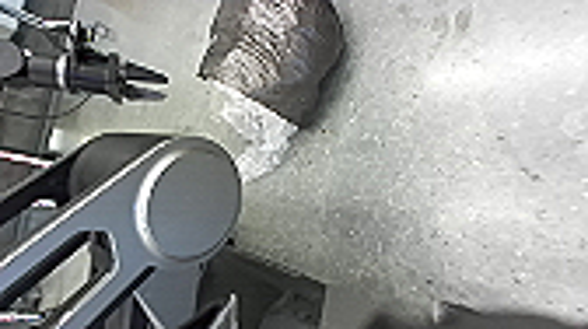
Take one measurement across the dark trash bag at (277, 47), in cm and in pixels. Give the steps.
Physical size ≈ 25.9 cm
Edges: (217, 19), (328, 71)
Size in the image = √((328 − 217)² + (71 − 19)²) = 123 px
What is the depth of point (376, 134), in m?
0.615
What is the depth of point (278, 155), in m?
0.728
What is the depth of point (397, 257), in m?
0.546
